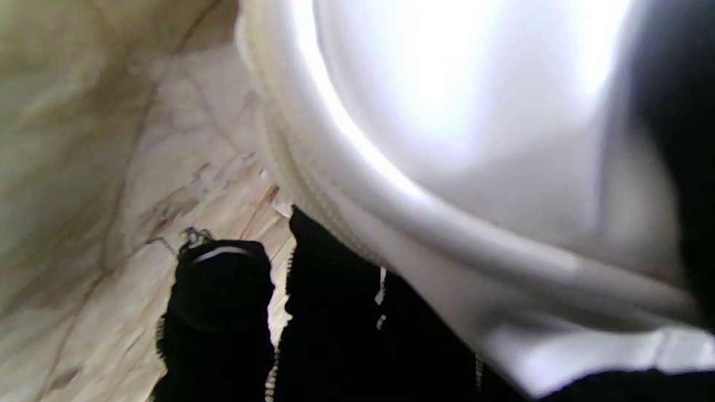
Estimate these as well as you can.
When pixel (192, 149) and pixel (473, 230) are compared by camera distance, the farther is pixel (192, 149).
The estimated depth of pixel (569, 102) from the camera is 7 centimetres.
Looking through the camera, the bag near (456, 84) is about 7 centimetres away.
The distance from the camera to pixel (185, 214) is 10 centimetres.
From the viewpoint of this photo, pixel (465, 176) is 7 centimetres away.
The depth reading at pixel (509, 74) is 7 centimetres.
